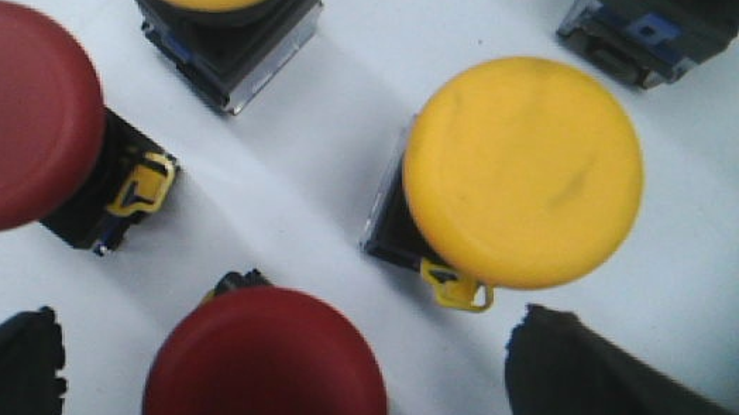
**Of left or right, which half of the picture lacks the yellow button at x=523, y=154?**
Left

**If a hook dragged the yellow button at x=523, y=154 horizontally until it reached the nearer side edge of the picture, would it move right or left?**
Right

